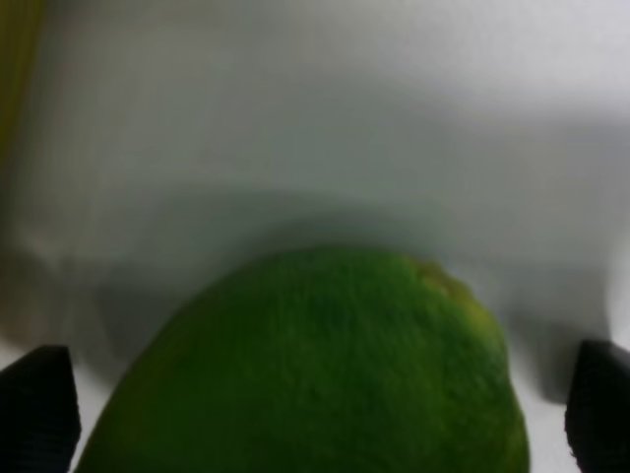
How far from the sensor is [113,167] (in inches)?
4.25

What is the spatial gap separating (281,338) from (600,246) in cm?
6.1

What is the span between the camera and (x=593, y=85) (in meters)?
0.096

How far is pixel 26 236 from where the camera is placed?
0.383 feet

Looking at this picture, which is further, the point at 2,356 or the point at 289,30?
the point at 2,356

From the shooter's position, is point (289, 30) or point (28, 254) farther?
point (28, 254)

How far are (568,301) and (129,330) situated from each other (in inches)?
3.48

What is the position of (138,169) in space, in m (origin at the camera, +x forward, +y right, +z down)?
(0.108, -0.032, -0.012)

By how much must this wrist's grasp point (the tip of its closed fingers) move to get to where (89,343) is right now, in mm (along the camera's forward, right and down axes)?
(9, -51, -7)

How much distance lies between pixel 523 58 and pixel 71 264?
0.298 feet

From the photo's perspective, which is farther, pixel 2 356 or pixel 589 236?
pixel 2 356

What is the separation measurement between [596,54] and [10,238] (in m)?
0.109

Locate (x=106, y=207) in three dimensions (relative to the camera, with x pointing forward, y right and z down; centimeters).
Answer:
(11.2, -3.9, -0.6)

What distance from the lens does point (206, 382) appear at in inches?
3.67

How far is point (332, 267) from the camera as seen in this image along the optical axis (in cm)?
10.3

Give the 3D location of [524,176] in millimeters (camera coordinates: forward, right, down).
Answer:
(104, 36, -10)

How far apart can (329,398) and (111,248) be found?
0.176ft

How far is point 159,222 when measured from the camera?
0.371 ft

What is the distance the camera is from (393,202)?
108 mm

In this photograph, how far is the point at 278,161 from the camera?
10.5cm

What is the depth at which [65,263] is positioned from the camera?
0.119 meters

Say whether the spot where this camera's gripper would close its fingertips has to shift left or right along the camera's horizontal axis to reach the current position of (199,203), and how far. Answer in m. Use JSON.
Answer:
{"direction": "left", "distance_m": 0.024}

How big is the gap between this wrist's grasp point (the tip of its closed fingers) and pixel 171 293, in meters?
0.037

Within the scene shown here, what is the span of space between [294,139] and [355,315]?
0.032 meters
